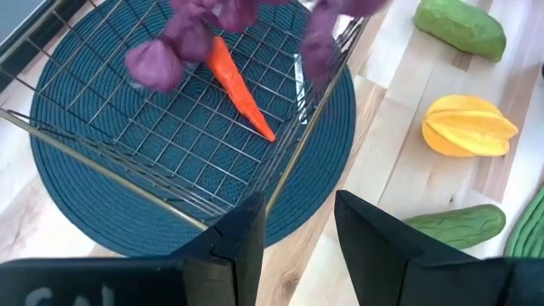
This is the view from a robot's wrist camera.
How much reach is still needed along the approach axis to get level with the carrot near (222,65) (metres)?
0.230
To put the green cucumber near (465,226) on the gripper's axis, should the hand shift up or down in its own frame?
down
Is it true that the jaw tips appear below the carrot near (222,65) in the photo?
yes
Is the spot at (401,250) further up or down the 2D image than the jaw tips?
down
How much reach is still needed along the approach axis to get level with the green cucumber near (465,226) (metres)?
0.141
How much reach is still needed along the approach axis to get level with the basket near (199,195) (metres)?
0.171
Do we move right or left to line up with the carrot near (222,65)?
left
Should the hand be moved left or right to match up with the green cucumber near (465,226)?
right
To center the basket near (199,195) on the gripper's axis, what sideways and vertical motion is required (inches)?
left by 3.7; down by 3.5
